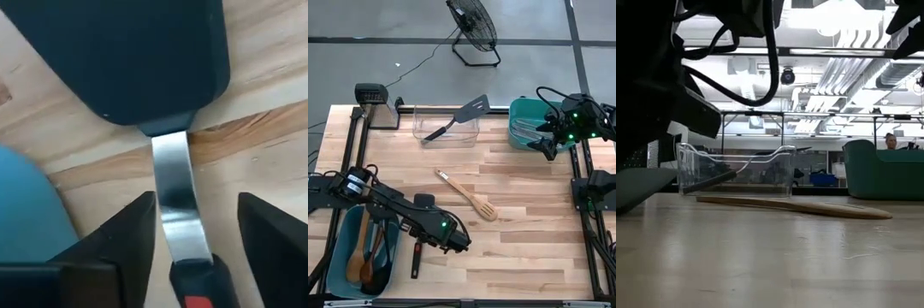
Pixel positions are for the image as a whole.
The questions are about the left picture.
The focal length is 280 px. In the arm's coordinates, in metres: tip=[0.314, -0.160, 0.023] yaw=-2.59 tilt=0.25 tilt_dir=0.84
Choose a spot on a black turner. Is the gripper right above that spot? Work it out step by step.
Black turner: at (125, 59)
Going straight down, the gripper lands at: (198, 195)
Offset right in the picture ≈ -0.028 m
Offset up in the picture ≈ 0.054 m
Picture right, in the arm's axes = (cos(yaw), sin(yaw)) = (cos(-2.59), sin(-2.59)) = (-0.852, -0.524)
Picture up, in the arm's axes = (-sin(yaw), cos(yaw)) = (0.524, -0.852)
Move = offset right × picture right + offset up × picture up = -0.028 × (-0.852, -0.524) + 0.054 × (0.524, -0.852) = (0.052, -0.031) m
New position = tip + move = (0.314, -0.160) + (0.052, -0.031) = (0.366, -0.191) m
Length of the move = √(0.052² + (-0.031)²) = 0.061 m
Lined up (within 0.02 m)? 0.061 ≥ 0.02, so no
